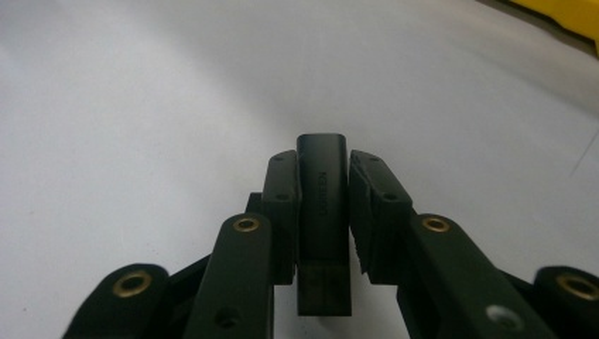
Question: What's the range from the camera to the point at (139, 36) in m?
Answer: Relative to the camera, the point at (139, 36) sits at a depth of 0.172 meters.

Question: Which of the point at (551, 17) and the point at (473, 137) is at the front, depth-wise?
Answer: In the comparison between the point at (551, 17) and the point at (473, 137), the closer to the camera is the point at (473, 137).

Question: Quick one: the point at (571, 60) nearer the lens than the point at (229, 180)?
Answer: no

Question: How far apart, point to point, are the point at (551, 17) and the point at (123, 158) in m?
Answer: The straight-line distance between the point at (551, 17) and the point at (123, 158) is 0.241 meters.

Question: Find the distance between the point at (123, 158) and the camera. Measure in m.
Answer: Relative to the camera, the point at (123, 158) sits at a depth of 0.133 meters.

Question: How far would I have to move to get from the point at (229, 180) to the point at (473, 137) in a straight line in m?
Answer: The Euclidean distance from the point at (229, 180) to the point at (473, 137) measures 0.110 meters.

